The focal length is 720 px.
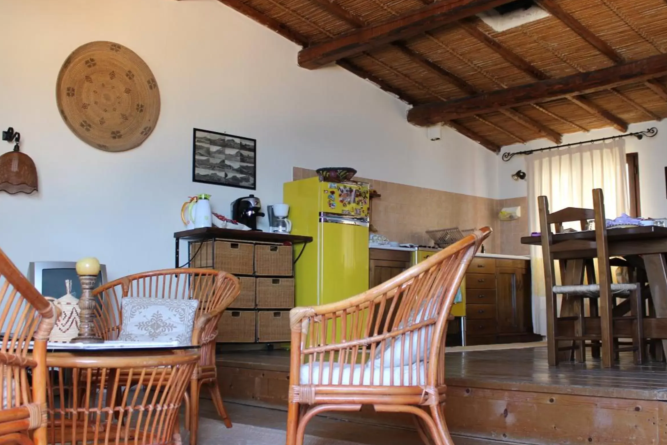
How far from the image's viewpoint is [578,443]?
2849 millimetres

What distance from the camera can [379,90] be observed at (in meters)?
7.73

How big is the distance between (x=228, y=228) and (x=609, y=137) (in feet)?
15.3

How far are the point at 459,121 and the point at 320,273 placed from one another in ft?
10.8

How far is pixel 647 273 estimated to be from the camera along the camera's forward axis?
13.4 ft

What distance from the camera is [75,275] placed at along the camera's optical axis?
4.92m

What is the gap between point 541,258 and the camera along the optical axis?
8.46 m

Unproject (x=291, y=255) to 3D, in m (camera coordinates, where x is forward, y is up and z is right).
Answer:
(6.09, -0.28, -0.35)

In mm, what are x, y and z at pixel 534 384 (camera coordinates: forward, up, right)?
(3019, -674, 840)

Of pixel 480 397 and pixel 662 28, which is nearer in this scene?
pixel 480 397

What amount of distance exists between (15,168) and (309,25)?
9.59ft

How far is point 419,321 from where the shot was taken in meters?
2.36

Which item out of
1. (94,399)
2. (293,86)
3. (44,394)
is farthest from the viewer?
(293,86)

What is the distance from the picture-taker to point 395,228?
25.1 feet

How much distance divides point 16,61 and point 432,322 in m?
3.98

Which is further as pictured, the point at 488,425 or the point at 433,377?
the point at 488,425

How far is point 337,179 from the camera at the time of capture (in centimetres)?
631

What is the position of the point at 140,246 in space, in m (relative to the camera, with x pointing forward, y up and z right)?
(5.61, -0.18, -1.49)

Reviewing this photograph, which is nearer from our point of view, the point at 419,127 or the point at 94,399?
the point at 94,399

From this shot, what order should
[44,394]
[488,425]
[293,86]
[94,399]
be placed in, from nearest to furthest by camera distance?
[44,394] < [488,425] < [94,399] < [293,86]

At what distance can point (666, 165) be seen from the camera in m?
7.64

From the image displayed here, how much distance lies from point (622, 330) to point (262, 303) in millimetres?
2728

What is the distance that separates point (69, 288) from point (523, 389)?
2040 mm
